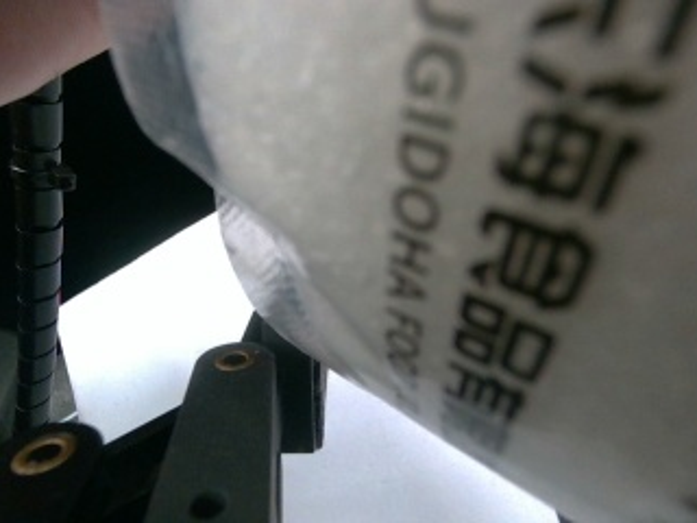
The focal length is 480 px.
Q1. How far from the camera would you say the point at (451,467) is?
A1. Around 18.8 centimeters.

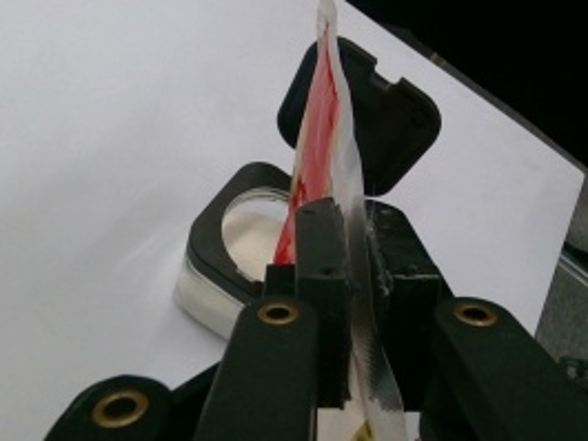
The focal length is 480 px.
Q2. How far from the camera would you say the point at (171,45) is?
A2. Around 39.8 centimeters.

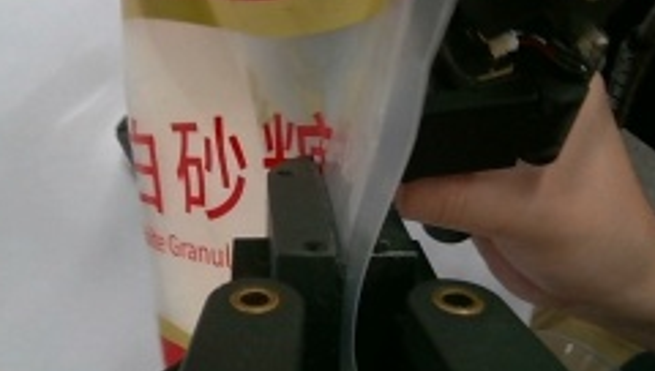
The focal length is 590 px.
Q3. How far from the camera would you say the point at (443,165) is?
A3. Around 17.2 centimeters.

